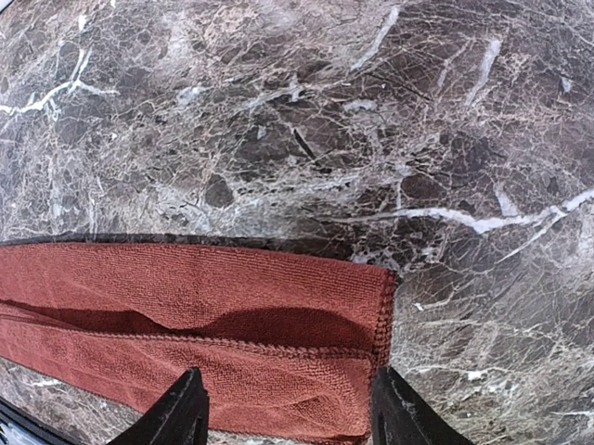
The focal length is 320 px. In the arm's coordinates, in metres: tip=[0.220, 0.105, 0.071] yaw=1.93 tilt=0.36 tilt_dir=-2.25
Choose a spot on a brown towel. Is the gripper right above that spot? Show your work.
Brown towel: at (285, 333)
Where the gripper would land: (312, 316)
Offset right in the image ≈ -0.014 m
Offset up in the image ≈ -0.011 m
Image right, in the arm's axes = (cos(yaw), sin(yaw)) = (cos(1.93), sin(1.93)) = (-0.352, 0.936)
Image up, in the arm's axes = (-sin(yaw), cos(yaw)) = (-0.936, -0.352)
Move = offset right * image right + offset up * image up = -0.014 * (-0.352, 0.936) + (-0.011) * (-0.936, -0.352) = (0.015, -0.009) m
Goal = tip + move = (0.220, 0.105) + (0.015, -0.009) = (0.235, 0.096) m
Distance to move = sqrt(0.015^2 + (-0.009)^2) = 0.017 m
Lined up (within 0.02 m)? 0.017 < 0.02, so yes
